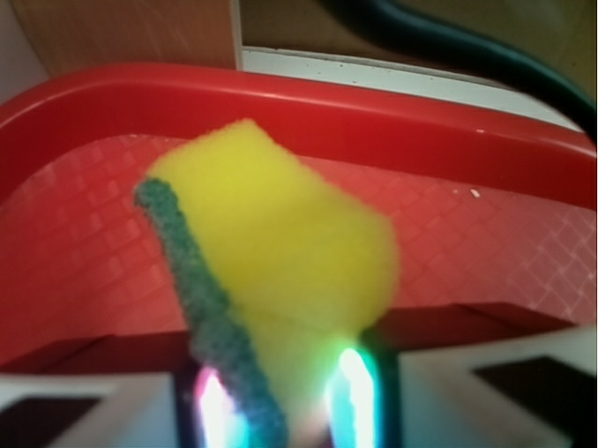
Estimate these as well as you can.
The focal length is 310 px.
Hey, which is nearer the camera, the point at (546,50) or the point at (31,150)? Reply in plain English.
The point at (31,150) is in front.

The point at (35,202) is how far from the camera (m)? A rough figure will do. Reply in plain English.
Looks like 0.09 metres.

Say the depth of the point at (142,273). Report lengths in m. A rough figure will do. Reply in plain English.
It's about 0.08 metres away.

